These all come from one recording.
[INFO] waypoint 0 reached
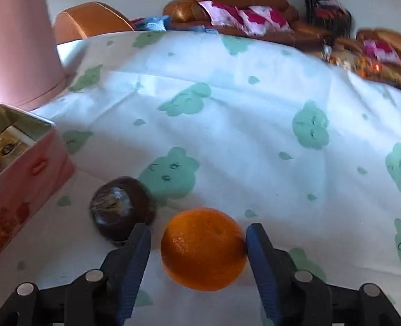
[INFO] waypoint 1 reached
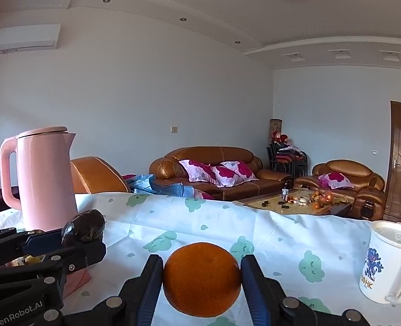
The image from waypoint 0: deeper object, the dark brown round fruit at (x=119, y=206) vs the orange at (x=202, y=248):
The dark brown round fruit.
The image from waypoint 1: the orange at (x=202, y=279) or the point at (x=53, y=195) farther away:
The point at (x=53, y=195).
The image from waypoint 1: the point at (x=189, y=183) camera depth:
238.0cm.
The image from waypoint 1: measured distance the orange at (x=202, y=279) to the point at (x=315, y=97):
466.5cm.
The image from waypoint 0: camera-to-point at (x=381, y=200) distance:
17.3cm.
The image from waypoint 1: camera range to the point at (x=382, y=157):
288.6cm.
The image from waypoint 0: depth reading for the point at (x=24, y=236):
14.1cm.
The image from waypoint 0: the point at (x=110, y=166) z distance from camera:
19.9cm.
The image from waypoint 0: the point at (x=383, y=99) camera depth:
22.6cm.
